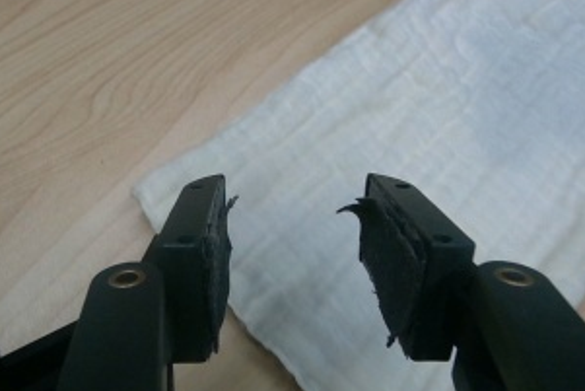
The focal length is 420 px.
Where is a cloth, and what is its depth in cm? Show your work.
Position in the image: (438, 158)
Opposite edges: (352, 34), (583, 294)
Size in the image = √((583 − 352)² + (294 − 34)²) = 348 px
Real size ≈ 14.9 cm
Distance from the camera = focal length × real size ÷ size in the image = 420 × 14.9 ÷ 348 = 18.0 cm
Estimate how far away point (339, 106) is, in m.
0.187
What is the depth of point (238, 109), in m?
0.183
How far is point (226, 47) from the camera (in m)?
0.199
